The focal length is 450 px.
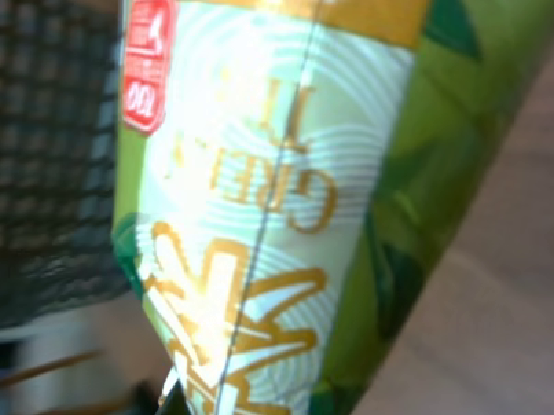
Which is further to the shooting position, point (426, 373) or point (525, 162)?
point (426, 373)

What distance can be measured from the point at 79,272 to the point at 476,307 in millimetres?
440

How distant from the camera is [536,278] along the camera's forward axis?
0.287 m

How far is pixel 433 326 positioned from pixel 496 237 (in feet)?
0.254

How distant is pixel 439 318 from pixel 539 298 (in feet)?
0.216

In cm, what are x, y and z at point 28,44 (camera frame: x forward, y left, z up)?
(38.5, 22.3, 14.6)

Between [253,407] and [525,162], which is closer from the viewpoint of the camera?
[253,407]

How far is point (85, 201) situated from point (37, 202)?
5.5 cm

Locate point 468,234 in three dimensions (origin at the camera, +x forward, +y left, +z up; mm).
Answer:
(317, -131, -19)

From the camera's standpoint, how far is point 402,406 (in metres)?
0.338

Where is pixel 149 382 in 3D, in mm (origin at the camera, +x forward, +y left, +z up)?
(580, 171, -234)

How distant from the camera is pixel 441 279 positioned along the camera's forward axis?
0.326 m

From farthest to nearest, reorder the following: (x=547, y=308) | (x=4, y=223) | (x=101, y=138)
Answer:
(x=101, y=138)
(x=4, y=223)
(x=547, y=308)

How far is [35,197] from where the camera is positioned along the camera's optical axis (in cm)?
44.8

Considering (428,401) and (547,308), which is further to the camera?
(428,401)

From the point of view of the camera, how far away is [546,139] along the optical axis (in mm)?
290

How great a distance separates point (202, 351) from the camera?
61mm

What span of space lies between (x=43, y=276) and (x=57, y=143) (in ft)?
0.532

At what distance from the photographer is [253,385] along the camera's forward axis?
0.197 feet

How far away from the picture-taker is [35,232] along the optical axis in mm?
466

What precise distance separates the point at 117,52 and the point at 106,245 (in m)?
0.231

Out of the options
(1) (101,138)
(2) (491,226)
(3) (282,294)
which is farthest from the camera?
(1) (101,138)

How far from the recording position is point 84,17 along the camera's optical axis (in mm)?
435
